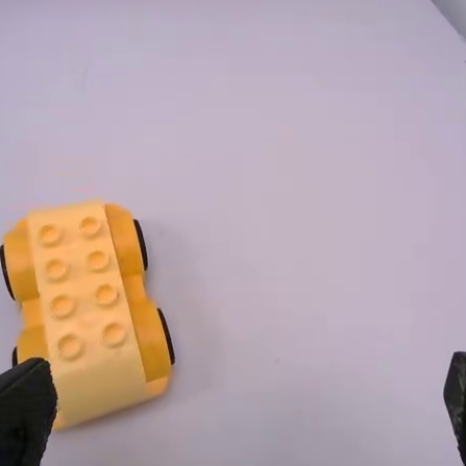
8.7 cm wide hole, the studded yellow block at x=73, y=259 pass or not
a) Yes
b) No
a) Yes

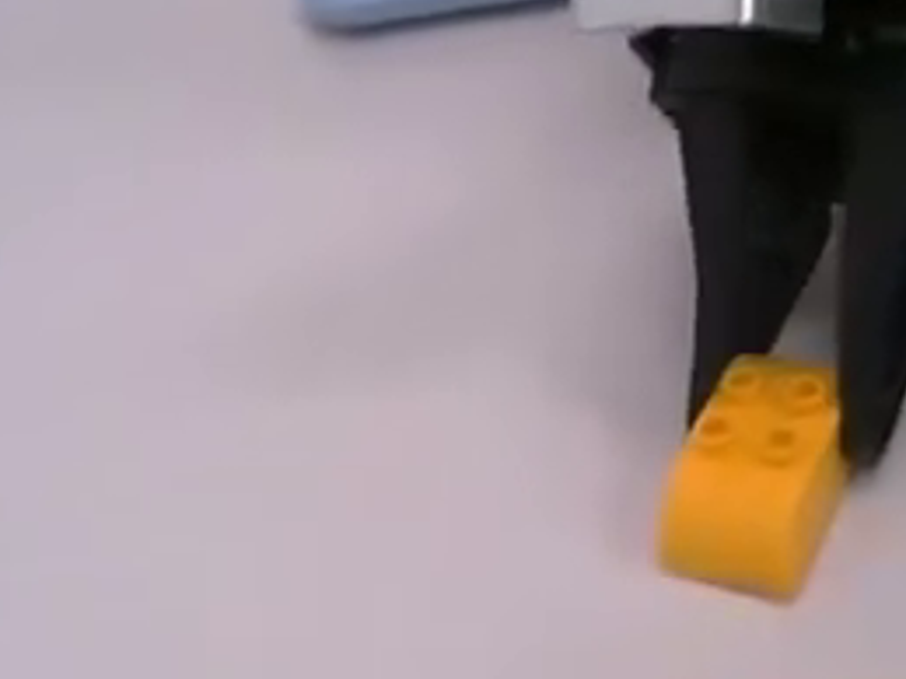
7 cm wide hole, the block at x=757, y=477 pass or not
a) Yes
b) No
a) Yes

